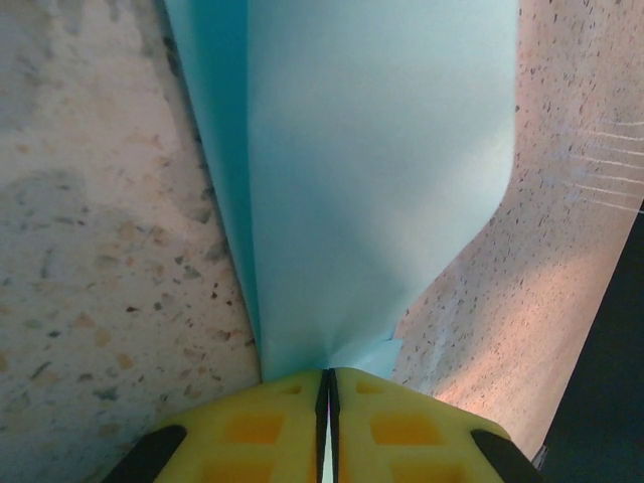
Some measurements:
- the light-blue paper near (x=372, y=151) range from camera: 82 mm.
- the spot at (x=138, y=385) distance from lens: 60 mm.
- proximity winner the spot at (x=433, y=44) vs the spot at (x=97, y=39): The spot at (x=97, y=39).
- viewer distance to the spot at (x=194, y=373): 67 mm.
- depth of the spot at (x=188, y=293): 62 mm.
